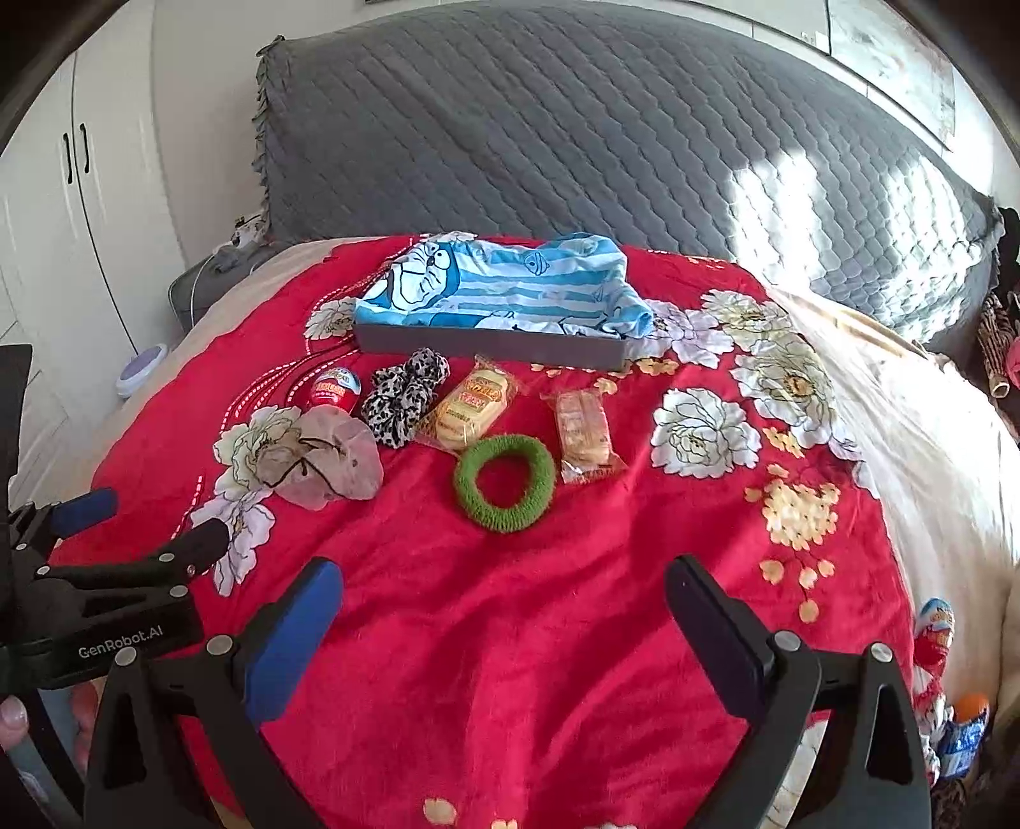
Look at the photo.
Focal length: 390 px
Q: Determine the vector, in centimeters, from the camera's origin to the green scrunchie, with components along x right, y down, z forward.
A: (0.8, 5.0, 26.4)
